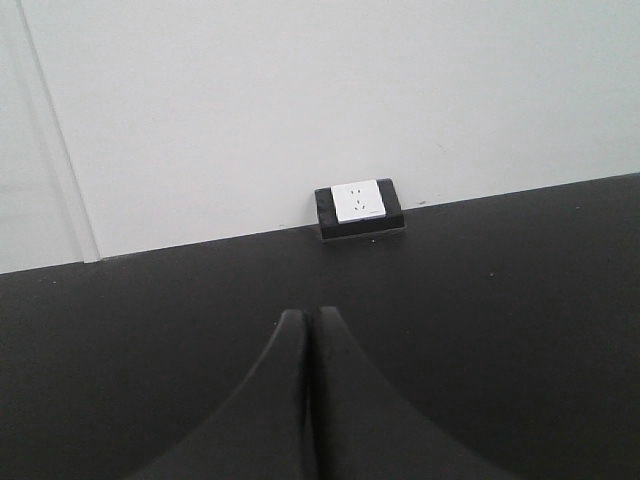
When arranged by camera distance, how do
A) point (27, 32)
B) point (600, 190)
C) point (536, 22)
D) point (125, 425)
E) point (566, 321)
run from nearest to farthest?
point (125, 425) < point (566, 321) < point (27, 32) < point (536, 22) < point (600, 190)

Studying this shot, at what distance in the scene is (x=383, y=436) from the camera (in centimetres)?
6.7

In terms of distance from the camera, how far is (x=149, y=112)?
83.8cm

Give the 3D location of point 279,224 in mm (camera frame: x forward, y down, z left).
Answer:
(930, 17, 57)

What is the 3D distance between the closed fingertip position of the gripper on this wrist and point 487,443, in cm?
35.8

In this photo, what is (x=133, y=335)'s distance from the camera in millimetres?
646

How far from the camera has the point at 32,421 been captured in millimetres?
514

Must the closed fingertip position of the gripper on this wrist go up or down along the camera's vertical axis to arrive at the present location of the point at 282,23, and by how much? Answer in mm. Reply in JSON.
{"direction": "up", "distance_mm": 342}

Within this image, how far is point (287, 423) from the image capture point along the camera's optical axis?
7.0cm

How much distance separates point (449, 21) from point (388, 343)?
55.6cm

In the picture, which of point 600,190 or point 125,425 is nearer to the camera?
point 125,425

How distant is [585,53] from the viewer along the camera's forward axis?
859 mm

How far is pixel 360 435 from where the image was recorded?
0.067 meters

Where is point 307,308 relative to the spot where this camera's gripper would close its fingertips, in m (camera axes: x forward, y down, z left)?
(0.528, 0.093, 0.003)

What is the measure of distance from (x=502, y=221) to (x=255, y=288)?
421 millimetres

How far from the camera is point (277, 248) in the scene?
0.845 metres

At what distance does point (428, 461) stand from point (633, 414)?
17.96 inches

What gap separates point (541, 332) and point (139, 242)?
0.690 metres

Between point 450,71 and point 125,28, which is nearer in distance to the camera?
point 125,28

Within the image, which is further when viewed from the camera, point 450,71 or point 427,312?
point 450,71

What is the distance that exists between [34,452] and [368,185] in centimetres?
62.4

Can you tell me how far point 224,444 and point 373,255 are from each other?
0.713m

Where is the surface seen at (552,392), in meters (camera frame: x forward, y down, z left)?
(0.450, 0.161, -0.221)

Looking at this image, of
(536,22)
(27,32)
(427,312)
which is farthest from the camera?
(536,22)

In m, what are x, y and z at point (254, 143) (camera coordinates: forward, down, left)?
(0.873, -0.128, 0.097)

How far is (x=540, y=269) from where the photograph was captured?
2.154 ft

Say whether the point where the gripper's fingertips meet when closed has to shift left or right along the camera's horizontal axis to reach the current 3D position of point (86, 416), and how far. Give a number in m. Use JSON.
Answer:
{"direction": "left", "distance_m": 0.230}
